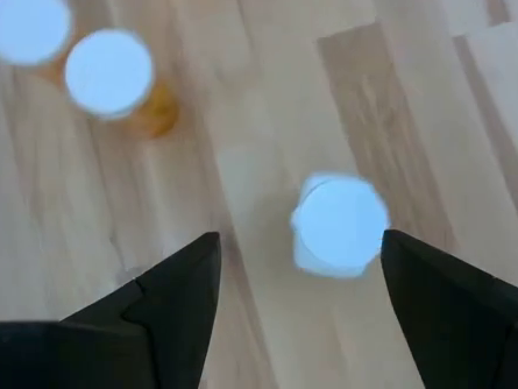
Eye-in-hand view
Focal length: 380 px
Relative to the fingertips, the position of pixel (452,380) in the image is lower.
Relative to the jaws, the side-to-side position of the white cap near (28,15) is 13.6 cm to the left.
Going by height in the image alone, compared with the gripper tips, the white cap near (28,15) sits higher.
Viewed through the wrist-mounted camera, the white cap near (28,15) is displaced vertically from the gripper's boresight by 7.2 cm up.
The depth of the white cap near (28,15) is 19.6 cm.
